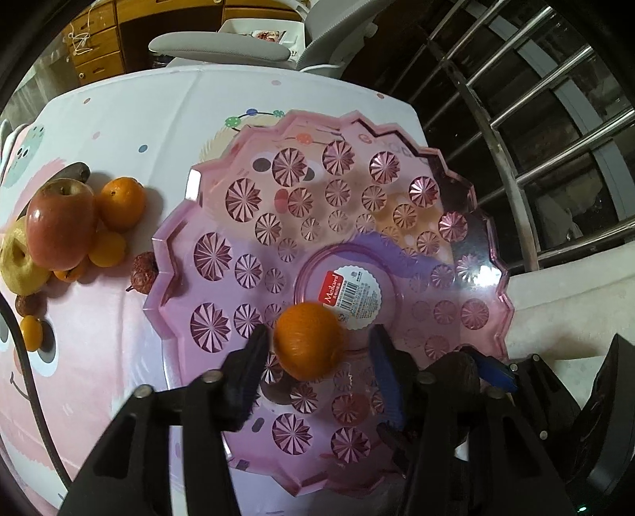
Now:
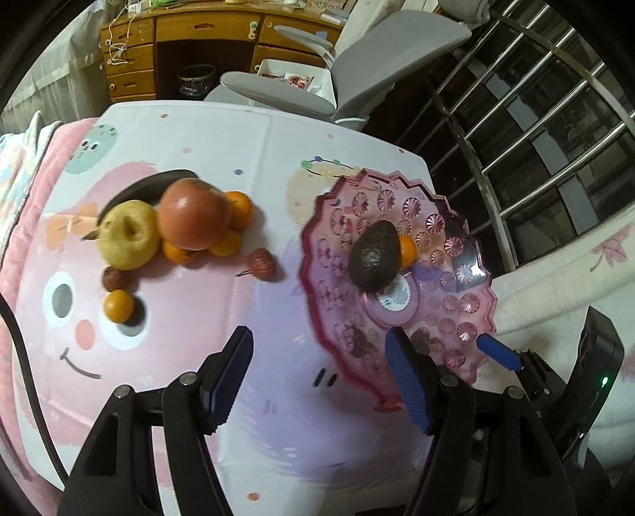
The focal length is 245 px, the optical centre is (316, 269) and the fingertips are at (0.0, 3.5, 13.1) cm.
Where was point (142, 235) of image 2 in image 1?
[28, 257]
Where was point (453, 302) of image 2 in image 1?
[449, 312]
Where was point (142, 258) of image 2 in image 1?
[35, 281]
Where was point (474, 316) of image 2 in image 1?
[478, 334]
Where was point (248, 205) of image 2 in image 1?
[132, 194]
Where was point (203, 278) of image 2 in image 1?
[97, 295]
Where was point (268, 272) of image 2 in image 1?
[147, 288]
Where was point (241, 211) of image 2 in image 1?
[118, 205]
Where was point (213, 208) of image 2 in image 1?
[66, 216]
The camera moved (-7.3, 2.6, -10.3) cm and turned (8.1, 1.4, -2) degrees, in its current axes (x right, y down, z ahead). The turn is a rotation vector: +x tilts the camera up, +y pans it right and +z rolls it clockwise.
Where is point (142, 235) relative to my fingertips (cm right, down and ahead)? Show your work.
In image 1: (28, 257)
Lens distortion: too large to triangulate
Depth by eye: about 18.7 cm
Right of the camera: about -16.4 cm
Down from the camera: about -3.2 cm
Offset = (right, down, depth) - fingertips = (-16.4, -3.2, 18.7) - (0.0, 3.5, 13.1) = (-16.4, -6.7, 5.6) cm
Between the fingers? no
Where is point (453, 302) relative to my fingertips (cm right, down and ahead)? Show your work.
In image 1: (449, 312)
Lens distortion: significant, but it mostly cancels in the depth
Without the rotation = (449, 312) rotated by (-8.1, -1.4, 2) degrees = (444, 353)
Shift in y = 353 - 302 = 51 px
Pixels from centre = 353 - 269 = 84 px
Depth = (focal length * move down - pixels from centre * move ahead) / shift = (245 * 2.6 - 84 * (-10.3)) / 51 = (637 - (-865.2)) / 51 = 1502.2 / 51 = 29.5 cm
Right of the camera: about 18.8 cm
Down from the camera: about 4.5 cm
Offset = (right, down, depth) - fingertips = (18.8, 4.5, 29.5) - (0.0, 3.5, 13.1) = (18.8, 1.0, 16.4) cm
Between the fingers? no
